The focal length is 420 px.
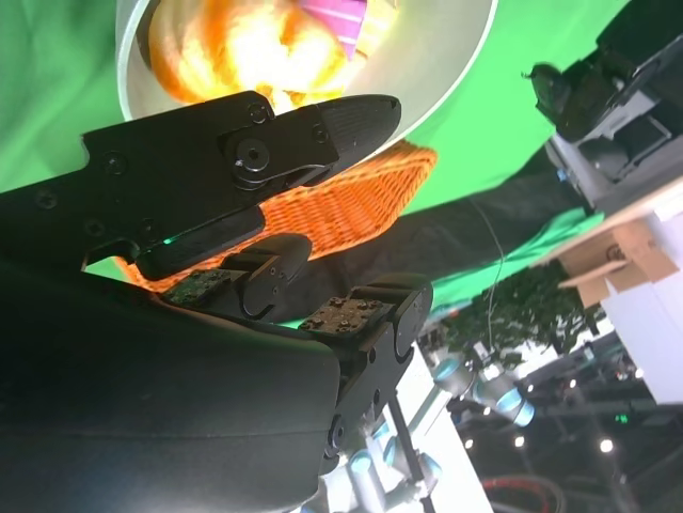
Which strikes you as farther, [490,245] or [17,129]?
[490,245]

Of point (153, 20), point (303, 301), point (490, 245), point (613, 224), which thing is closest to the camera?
point (153, 20)

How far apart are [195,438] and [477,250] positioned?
109.1 cm

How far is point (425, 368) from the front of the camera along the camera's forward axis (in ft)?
6.698

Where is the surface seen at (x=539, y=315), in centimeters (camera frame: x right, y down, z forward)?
(198.6, 62.4, 425.2)

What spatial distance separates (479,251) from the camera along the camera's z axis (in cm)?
108.6

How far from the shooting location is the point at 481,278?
1.280 m

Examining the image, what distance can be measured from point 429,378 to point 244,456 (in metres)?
2.078

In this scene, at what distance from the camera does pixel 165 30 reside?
0.646 feet

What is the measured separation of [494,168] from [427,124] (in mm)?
274

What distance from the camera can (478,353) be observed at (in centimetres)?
124.4

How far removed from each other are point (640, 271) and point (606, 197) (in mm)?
418

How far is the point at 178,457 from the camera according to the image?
0.183 ft

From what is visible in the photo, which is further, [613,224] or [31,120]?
[613,224]

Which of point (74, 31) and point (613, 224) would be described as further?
point (613, 224)

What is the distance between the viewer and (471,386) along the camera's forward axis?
5.225 feet

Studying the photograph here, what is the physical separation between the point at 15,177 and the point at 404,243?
83.7 centimetres

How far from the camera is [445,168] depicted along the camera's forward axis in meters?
0.632

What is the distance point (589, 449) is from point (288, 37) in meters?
6.188

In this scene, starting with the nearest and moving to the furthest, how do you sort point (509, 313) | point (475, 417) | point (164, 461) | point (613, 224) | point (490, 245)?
point (164, 461), point (490, 245), point (613, 224), point (509, 313), point (475, 417)

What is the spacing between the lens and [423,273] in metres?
1.029

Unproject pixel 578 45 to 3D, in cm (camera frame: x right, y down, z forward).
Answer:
(26.7, -24.2, 47.2)

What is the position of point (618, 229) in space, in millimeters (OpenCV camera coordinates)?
(1393, -134, 2105)
